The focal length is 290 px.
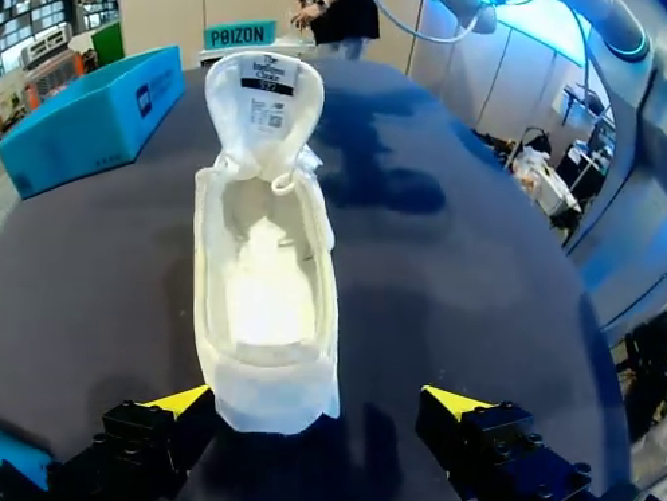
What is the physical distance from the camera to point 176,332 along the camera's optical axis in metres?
0.20

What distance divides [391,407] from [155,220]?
302 mm

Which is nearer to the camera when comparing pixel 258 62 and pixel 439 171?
pixel 258 62

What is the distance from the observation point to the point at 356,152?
15.55 inches

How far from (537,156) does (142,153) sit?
262.2 centimetres

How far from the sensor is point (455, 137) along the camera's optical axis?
49.3 cm

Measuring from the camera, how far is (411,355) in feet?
0.69

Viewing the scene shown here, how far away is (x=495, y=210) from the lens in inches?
14.04

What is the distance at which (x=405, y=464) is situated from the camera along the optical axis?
0.15 metres

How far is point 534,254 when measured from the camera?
312mm

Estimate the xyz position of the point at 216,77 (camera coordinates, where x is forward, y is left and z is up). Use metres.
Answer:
(0.138, 0.067, 0.107)

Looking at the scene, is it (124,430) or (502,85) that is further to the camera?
(502,85)

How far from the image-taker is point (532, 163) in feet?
6.05

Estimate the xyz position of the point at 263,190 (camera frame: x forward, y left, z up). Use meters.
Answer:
(0.187, 0.047, 0.042)

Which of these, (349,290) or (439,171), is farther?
(439,171)

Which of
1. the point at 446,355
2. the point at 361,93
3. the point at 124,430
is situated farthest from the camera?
the point at 361,93

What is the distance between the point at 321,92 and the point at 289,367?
141 mm

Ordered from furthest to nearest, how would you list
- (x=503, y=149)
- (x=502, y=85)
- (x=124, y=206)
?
(x=503, y=149) → (x=502, y=85) → (x=124, y=206)

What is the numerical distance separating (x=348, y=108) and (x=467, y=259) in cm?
38.4

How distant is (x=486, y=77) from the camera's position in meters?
1.82

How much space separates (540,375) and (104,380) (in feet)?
1.32

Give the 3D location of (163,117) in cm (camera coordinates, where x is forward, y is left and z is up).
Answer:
(45.4, 33.6, 28.1)

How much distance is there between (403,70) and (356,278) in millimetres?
2170
